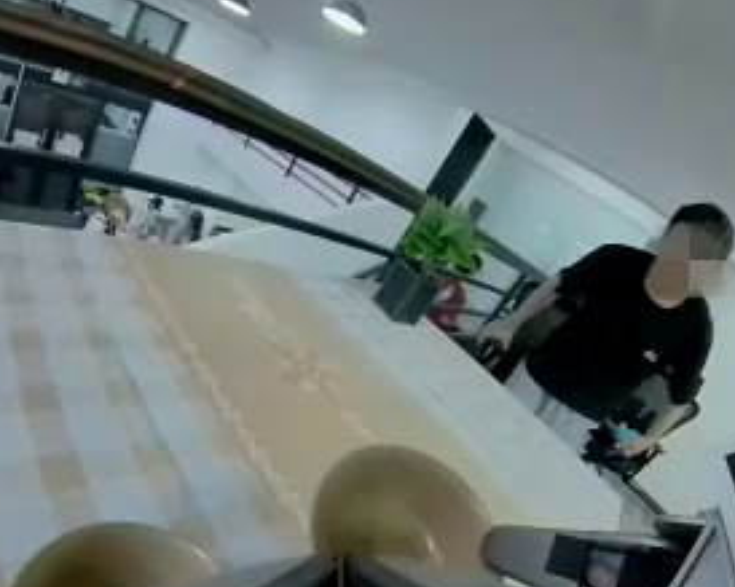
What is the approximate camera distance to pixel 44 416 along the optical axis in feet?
0.795

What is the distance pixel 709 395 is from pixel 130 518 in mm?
4933

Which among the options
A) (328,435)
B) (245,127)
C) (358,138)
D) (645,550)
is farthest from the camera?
(358,138)

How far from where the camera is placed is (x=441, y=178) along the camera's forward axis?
5.039 metres

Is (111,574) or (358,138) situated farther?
(358,138)

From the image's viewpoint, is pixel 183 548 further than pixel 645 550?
Yes

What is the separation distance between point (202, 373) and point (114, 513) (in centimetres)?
19.0

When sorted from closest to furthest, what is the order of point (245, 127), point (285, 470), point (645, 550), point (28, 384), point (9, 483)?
point (645, 550), point (9, 483), point (28, 384), point (285, 470), point (245, 127)

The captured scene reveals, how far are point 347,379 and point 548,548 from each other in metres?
0.416

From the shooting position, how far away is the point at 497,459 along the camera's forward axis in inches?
23.35

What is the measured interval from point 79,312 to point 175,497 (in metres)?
0.233

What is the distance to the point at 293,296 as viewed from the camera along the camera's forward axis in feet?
2.330

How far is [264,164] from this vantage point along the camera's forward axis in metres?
6.031

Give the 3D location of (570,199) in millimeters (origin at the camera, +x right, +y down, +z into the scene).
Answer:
(2424, -1167, 4659)

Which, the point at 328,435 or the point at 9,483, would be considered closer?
the point at 9,483

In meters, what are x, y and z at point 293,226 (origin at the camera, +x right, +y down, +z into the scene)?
(-0.192, -0.179, 1.057)

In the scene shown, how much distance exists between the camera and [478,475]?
51.8 cm

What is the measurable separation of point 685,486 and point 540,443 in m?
4.344

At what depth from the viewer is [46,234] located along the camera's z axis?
0.442 m

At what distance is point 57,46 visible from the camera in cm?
47.3

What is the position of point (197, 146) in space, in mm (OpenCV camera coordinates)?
(-2708, -2458, 6161)

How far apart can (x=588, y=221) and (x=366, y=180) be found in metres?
4.387

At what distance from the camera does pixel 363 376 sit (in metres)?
0.590
